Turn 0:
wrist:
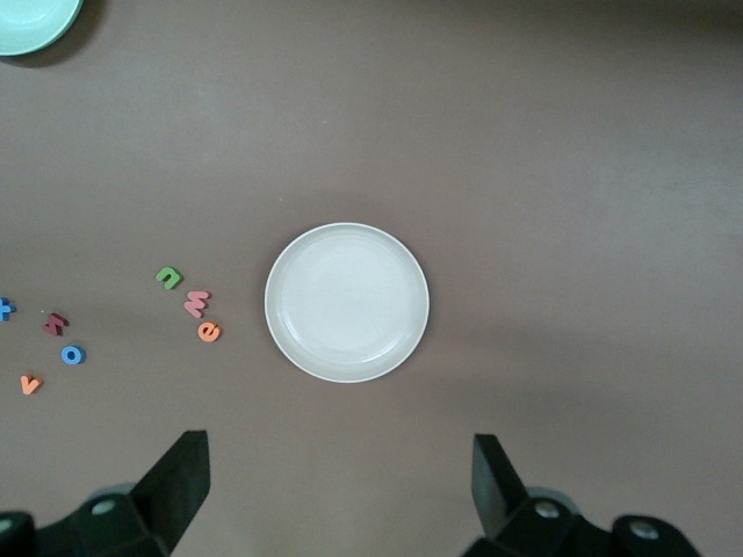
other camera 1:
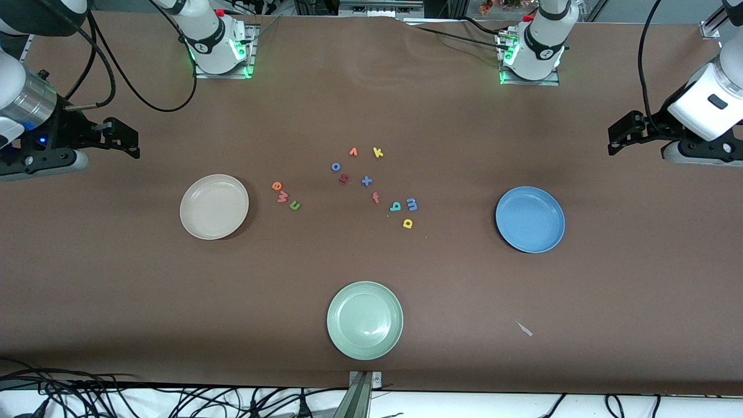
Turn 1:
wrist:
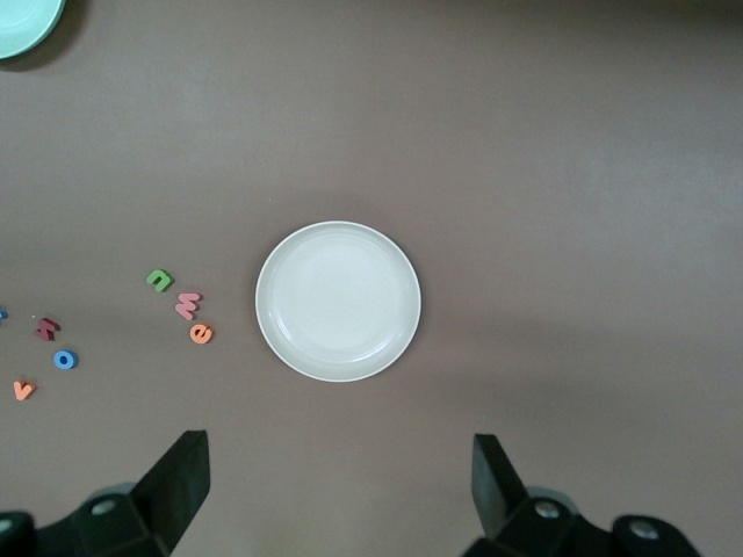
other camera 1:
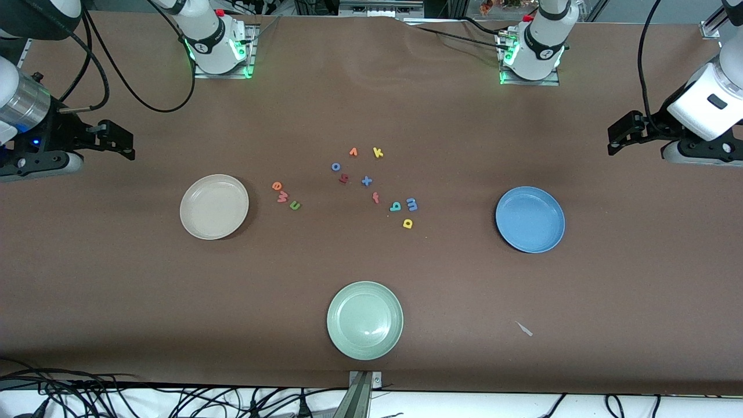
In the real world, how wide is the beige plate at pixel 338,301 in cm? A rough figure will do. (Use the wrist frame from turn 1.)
20
